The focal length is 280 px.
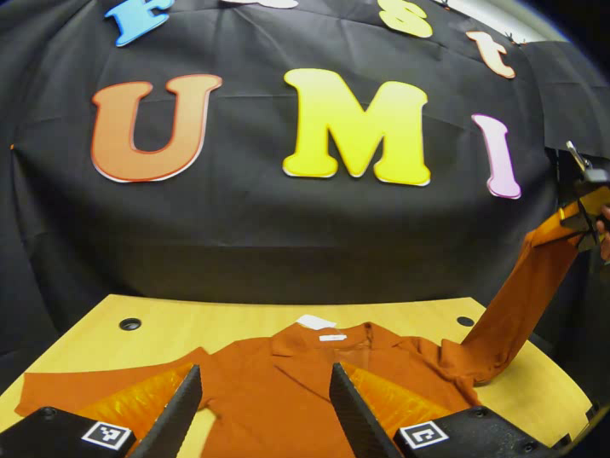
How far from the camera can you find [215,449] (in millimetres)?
215

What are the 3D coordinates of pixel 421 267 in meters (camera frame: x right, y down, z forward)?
(0.313, 0.107, 0.675)

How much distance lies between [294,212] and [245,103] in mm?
305

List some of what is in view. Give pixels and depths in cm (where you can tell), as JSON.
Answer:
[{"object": "white tag", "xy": [314, 321], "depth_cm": 58.5}, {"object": "orange jacket", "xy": [273, 423], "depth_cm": 28.0}, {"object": "wooden table", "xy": [538, 388]}]

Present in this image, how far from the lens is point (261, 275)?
0.622 meters

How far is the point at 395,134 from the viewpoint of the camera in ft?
1.968

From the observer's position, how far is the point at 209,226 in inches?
22.68

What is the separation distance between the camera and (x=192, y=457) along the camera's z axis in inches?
7.68

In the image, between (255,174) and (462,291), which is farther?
(462,291)

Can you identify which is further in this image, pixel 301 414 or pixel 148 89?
pixel 148 89

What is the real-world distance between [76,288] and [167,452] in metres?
0.763

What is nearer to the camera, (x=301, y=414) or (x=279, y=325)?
(x=301, y=414)

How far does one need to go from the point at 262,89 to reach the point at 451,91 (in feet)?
1.718

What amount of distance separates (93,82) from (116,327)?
72.9 centimetres

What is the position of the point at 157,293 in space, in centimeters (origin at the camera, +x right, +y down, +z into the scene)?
(-37.8, 18.4, 60.7)

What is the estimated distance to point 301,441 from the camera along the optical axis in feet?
0.820

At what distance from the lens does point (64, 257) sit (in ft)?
1.712

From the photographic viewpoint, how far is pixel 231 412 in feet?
0.943
